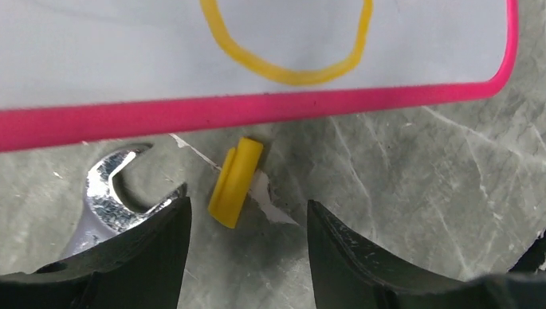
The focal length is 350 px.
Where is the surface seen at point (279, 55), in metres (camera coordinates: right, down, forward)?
(0.001, -0.020, 0.071)

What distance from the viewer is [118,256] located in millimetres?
83

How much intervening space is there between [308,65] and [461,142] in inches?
4.91

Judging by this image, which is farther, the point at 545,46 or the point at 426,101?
the point at 545,46

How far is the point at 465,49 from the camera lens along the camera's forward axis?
11.1cm

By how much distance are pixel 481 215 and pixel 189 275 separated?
148 millimetres

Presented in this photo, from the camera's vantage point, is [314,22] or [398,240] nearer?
[314,22]

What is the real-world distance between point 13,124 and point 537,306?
0.066 metres

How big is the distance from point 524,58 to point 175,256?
0.586 feet

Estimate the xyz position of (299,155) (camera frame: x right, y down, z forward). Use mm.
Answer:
(12, 1, 165)

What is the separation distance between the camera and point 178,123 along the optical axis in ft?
0.195

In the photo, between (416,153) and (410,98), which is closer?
(410,98)

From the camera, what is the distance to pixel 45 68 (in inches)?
1.91

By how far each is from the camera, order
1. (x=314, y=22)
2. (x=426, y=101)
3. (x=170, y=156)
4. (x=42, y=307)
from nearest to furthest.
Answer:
(x=42, y=307)
(x=314, y=22)
(x=426, y=101)
(x=170, y=156)

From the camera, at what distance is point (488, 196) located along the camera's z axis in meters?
0.171

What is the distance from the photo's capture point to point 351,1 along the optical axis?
0.083 meters

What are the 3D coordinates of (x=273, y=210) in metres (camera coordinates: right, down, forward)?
(0.000, 0.027, 0.167)

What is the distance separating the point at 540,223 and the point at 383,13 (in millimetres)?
152

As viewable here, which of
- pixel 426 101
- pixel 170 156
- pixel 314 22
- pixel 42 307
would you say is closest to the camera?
pixel 42 307

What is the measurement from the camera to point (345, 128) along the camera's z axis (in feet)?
0.541

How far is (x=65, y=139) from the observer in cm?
5.0

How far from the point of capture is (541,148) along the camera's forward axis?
0.556ft

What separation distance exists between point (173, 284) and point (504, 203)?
16.0 cm
